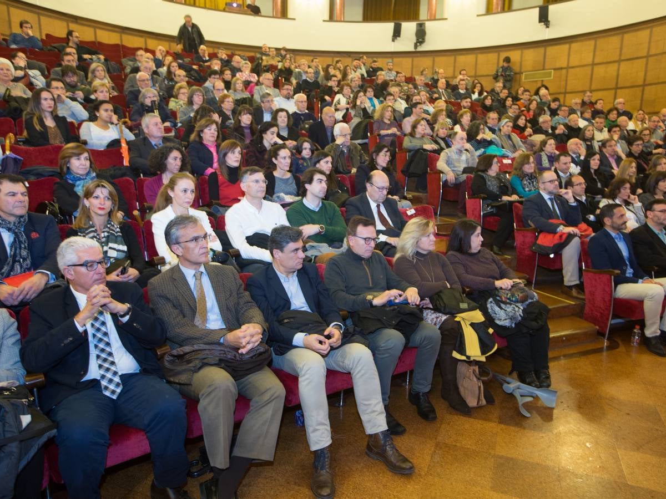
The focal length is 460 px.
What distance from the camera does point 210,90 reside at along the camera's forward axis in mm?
6376

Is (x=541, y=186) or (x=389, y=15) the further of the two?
(x=389, y=15)

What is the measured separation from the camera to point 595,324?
3.25 m

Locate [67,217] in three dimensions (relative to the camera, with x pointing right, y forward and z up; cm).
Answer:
(-165, 293, 20)

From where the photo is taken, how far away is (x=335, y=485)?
5.88 ft

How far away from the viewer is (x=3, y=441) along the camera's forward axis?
4.25ft

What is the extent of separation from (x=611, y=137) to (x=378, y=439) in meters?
6.23

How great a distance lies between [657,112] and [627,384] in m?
8.92

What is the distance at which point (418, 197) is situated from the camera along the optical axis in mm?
5166

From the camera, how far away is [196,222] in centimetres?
199

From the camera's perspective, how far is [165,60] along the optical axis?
715 centimetres

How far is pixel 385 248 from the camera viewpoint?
322 centimetres

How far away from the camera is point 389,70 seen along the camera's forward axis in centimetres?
1005

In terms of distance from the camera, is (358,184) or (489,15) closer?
(358,184)

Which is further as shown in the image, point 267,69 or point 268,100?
point 267,69

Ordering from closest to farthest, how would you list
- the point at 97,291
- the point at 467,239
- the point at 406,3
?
the point at 97,291, the point at 467,239, the point at 406,3

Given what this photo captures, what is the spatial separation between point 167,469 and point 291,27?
12.0m

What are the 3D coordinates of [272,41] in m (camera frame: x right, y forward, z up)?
(-1.53, 11.70, 5.25)

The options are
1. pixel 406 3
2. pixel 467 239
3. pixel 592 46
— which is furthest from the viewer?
pixel 406 3

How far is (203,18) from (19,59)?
20.7 ft

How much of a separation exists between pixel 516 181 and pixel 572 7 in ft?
27.1

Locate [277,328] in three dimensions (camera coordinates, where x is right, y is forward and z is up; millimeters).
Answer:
(-247, 2068, -353)

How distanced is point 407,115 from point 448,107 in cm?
101
